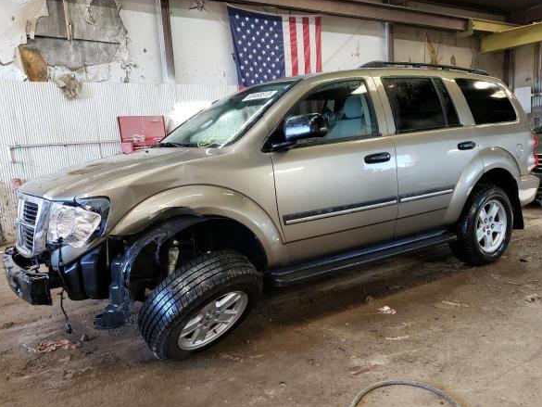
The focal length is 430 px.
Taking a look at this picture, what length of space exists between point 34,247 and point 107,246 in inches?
17.5

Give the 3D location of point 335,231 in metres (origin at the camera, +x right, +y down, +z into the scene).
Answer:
(0.43, 0.19, 2.89)

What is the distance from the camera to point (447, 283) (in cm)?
355

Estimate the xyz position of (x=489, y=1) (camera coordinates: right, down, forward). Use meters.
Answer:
(5.77, -5.33, 11.57)

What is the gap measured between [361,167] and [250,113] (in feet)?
2.72

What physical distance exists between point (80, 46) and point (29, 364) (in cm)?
559

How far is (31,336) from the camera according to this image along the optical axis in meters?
3.00

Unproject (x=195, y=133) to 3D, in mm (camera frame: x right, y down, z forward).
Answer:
(-553, -512, 3139)

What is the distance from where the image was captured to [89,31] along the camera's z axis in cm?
680

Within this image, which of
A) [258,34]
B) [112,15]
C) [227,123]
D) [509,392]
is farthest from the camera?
[258,34]

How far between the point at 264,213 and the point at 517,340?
1.66m

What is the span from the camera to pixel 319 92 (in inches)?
118

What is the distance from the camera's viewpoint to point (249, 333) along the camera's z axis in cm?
284

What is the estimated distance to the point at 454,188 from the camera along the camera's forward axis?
345 centimetres

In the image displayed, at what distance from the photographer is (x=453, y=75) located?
145 inches

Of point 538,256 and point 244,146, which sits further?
point 538,256

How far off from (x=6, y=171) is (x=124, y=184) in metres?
4.93

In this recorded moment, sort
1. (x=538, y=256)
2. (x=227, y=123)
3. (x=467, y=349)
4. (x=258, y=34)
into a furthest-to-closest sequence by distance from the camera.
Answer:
(x=258, y=34), (x=538, y=256), (x=227, y=123), (x=467, y=349)

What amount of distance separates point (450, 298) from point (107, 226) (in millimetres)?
2489

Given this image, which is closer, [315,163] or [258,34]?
[315,163]

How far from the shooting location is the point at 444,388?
2.11 metres

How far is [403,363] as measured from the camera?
2.36 metres

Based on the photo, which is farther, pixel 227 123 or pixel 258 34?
pixel 258 34
